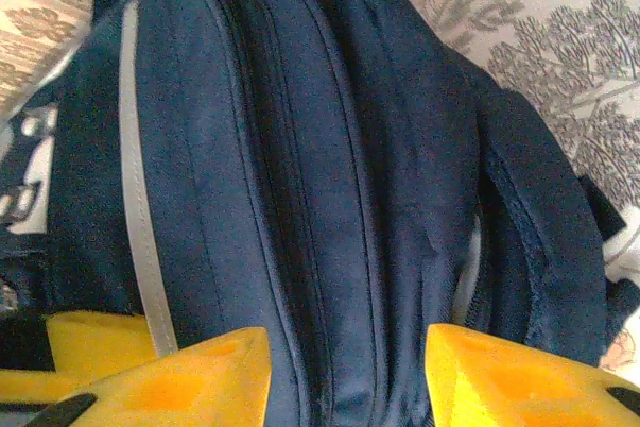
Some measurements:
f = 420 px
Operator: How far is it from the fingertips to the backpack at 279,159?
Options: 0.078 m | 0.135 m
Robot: 0.078 m
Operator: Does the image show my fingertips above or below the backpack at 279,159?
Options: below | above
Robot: below
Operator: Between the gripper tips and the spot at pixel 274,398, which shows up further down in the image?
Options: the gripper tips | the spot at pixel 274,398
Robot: the spot at pixel 274,398
